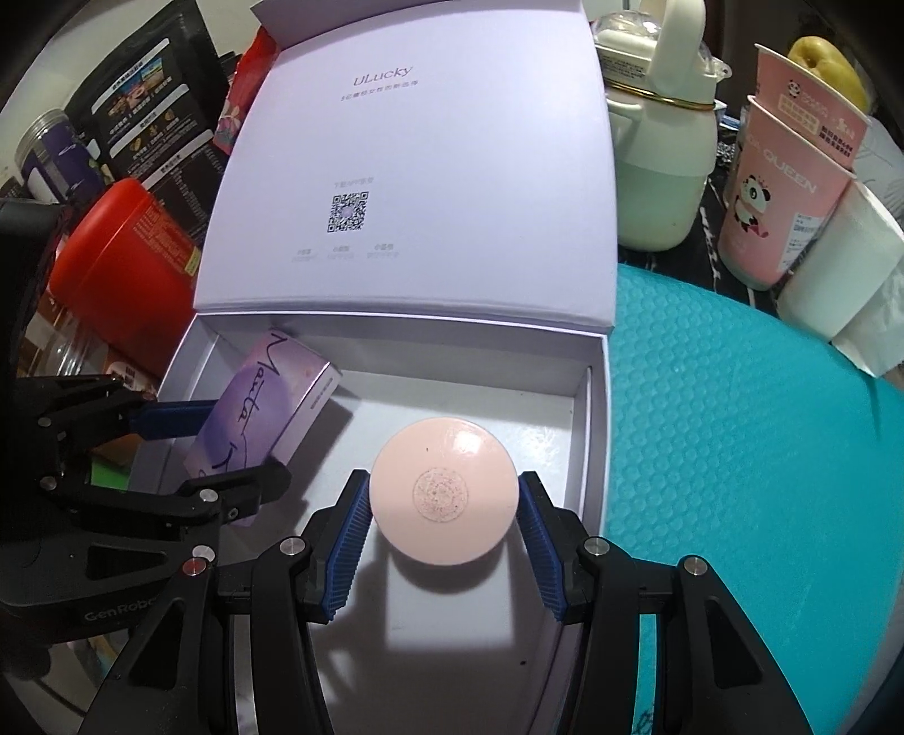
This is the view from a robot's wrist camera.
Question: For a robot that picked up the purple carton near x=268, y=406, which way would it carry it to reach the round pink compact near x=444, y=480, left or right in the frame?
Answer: right

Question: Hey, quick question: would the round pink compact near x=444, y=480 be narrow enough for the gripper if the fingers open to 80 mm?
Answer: yes

